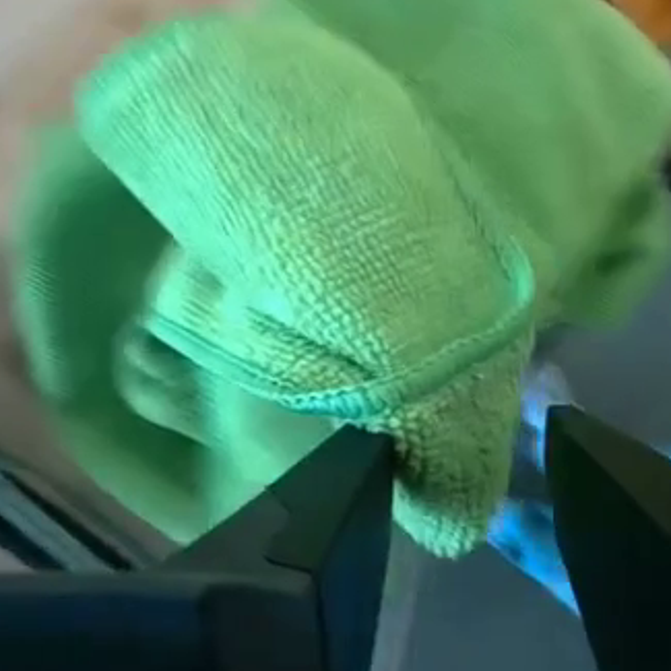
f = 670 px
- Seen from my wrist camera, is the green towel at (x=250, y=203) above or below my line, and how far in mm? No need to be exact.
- 36 mm up
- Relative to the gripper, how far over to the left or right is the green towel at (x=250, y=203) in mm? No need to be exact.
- 36 mm to the left
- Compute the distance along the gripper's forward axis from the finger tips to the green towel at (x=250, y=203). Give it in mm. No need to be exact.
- 10 mm
